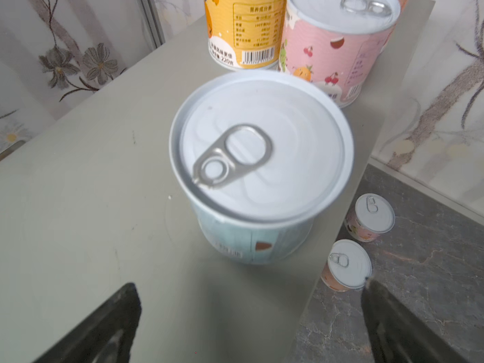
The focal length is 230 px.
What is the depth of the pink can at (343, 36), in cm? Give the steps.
Actual size ≈ 6.9 cm
Opposite edges: (286, 7), (378, 55)
Size in pixels = √((378 − 286)² + (55 − 7)²) = 104 px
Depth = focal length × actual size / size in pixels = 230 × 6.9 / 104 = 15.3 cm
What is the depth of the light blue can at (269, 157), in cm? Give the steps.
Actual size ≈ 7.4 cm
Opposite edges: (188, 197), (346, 121)
Size in pixels = √((346 − 188)² + (197 − 121)²) = 175 px
Depth = focal length × actual size / size in pixels = 230 × 7.4 / 175 = 9.7 cm
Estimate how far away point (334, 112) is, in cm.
10.8
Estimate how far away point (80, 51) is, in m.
0.639
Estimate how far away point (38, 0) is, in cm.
52.3
